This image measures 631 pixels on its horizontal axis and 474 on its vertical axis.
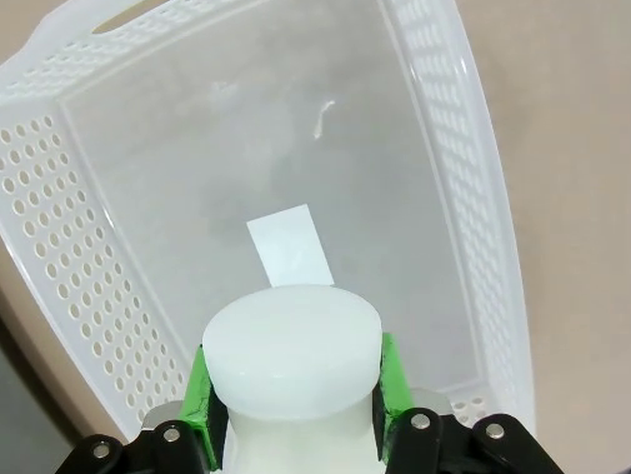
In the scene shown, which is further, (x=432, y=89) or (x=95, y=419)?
(x=95, y=419)

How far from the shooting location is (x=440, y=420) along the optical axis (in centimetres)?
9.9

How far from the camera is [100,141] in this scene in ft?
0.758

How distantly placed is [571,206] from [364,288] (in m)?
0.130

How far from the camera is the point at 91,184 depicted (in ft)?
0.785

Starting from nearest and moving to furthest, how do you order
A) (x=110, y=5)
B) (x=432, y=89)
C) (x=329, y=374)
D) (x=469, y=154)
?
(x=329, y=374) → (x=110, y=5) → (x=469, y=154) → (x=432, y=89)

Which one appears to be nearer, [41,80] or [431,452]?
[431,452]

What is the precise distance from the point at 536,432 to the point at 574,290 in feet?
0.402

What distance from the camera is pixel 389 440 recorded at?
10.5 centimetres

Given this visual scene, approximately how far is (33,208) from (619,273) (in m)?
0.337

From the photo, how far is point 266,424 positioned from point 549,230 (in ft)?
0.655

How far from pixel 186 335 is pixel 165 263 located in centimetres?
5.1

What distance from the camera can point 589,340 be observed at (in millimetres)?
262

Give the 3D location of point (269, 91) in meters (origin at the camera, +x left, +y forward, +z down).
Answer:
(0.022, 0.219, -0.073)

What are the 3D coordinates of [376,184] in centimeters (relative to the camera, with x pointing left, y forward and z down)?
(-3.2, 23.4, -2.7)

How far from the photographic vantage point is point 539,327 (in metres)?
0.260

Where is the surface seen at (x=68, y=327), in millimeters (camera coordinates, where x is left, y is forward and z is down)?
(122, 199, 43)

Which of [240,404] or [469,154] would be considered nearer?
[240,404]

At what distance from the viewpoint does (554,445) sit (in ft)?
0.990

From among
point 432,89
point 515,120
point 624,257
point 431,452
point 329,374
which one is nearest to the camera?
point 431,452

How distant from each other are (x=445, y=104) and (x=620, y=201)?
0.454ft

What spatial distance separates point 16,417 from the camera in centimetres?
32.5

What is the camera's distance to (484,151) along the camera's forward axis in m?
0.154
